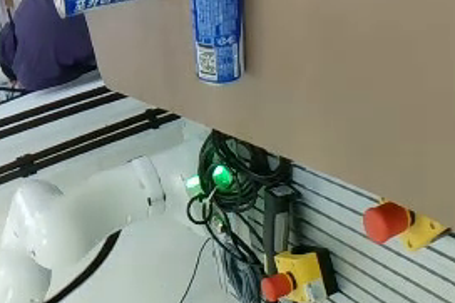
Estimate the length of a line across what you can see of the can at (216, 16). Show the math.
Physical size ≈ 4.9 cm
Edge pixels: (193, 18), (242, 15)
Size in pixels = sqrt((242 - 193)^2 + (18 - 15)^2) = 49 px
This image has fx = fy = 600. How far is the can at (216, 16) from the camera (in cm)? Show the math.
Depth = focal length * physical size / size in pixels = 600 * 4.9 / 49 = 60.0 cm
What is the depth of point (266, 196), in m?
0.940
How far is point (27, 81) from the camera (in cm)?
222.6
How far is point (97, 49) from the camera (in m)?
1.147
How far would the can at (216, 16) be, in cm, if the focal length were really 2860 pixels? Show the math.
Depth = focal length * physical size / size in pixels = 2860 * 4.9 / 49 = 286.0 cm
